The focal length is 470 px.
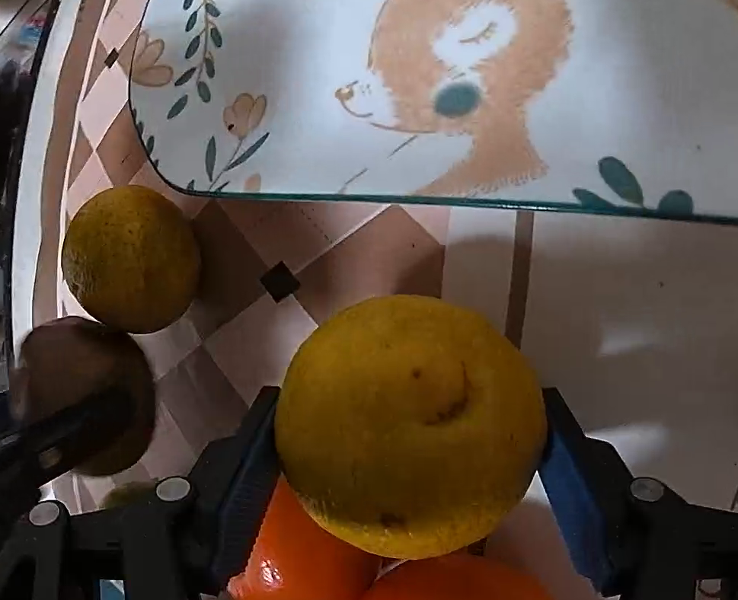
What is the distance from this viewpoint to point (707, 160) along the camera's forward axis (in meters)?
0.082

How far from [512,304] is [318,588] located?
98 millimetres

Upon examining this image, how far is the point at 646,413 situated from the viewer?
10.7cm

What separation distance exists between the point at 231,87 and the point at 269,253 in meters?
0.068

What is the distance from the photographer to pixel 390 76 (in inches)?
5.17

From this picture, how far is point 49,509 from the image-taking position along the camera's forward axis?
0.065m

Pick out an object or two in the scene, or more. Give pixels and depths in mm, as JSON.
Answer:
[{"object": "white deer-print plate", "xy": [526, 2], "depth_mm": 109}, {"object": "yellow lemon", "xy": [410, 425], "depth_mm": 80}]

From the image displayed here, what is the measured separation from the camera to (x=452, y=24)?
121 millimetres

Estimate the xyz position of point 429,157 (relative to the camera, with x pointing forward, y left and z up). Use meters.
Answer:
(0.115, -0.015, 0.036)

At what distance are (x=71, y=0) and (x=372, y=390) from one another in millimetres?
435

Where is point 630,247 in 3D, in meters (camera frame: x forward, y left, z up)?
(0.108, -0.068, 0.013)

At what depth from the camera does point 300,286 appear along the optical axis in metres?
0.162

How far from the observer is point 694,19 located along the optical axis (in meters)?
0.085

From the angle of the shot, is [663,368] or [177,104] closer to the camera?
[663,368]

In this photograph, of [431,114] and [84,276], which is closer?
[431,114]

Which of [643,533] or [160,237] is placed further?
[160,237]

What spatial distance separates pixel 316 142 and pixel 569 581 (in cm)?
16.0

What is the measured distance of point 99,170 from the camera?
0.237 meters
